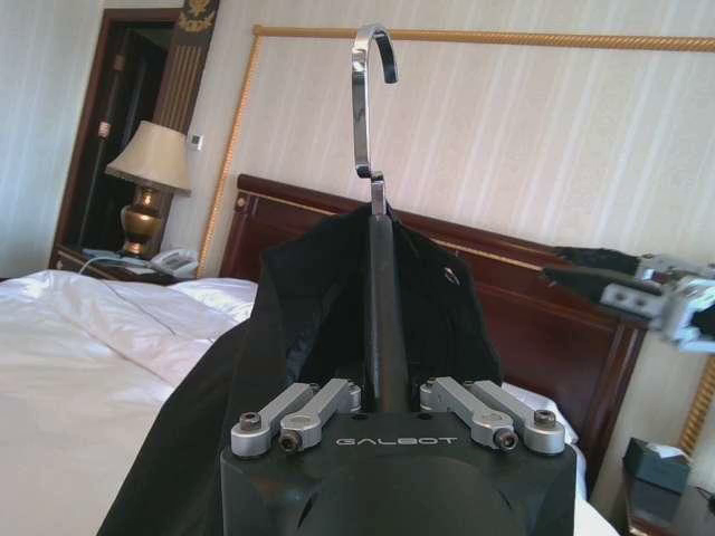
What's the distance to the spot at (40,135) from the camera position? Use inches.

Approximately 119.8 in.

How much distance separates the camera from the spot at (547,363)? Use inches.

Approximately 62.9 in.

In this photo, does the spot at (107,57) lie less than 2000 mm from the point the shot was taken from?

No.

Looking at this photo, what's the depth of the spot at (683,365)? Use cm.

Approximately 144.8 cm.

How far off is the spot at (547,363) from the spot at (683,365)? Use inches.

Approximately 16.4 in.

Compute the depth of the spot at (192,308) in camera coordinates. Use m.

Approximately 1.526 m.

